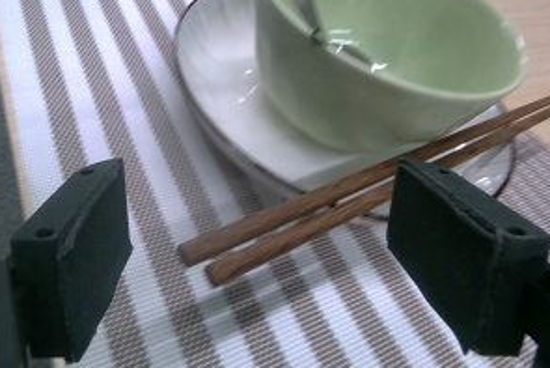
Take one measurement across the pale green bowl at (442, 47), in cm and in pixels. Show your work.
Actual span ≈ 11.9 cm
Edges: (256, 43), (522, 43)
Span in pixels = 522 - 256 = 266 px
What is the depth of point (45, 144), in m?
0.18
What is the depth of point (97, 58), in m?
0.23
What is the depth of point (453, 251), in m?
0.07
